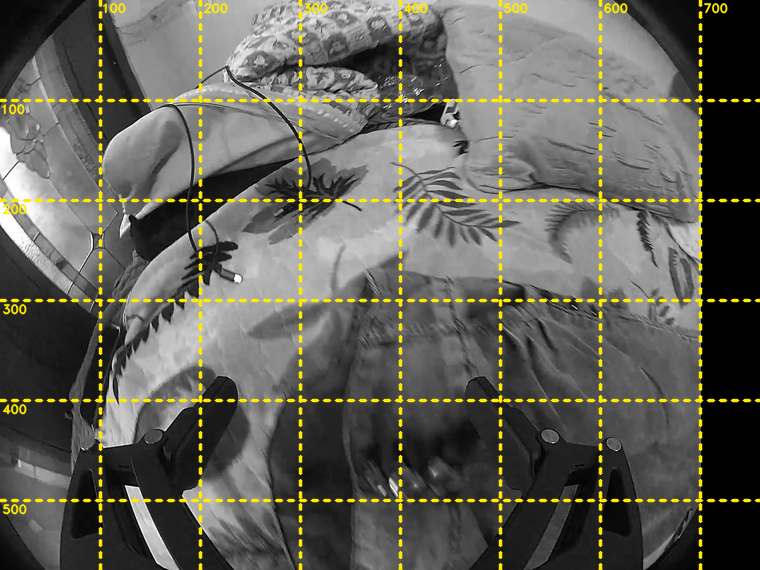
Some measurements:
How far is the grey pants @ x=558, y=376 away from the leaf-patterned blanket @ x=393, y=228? Approximately 0.211 m.
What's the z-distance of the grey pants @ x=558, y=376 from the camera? Close to 0.122 m.
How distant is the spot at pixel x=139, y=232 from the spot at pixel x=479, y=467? 0.449 m
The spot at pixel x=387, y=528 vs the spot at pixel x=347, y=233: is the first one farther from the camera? No
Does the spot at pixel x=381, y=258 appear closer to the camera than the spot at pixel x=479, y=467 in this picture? No
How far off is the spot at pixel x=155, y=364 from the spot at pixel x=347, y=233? My estimate is 0.248 m.
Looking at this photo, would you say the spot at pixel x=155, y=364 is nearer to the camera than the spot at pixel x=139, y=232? Yes
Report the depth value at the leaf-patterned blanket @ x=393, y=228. It's roughly 0.274 m from the lens.
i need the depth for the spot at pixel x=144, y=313 Around 0.249 m.
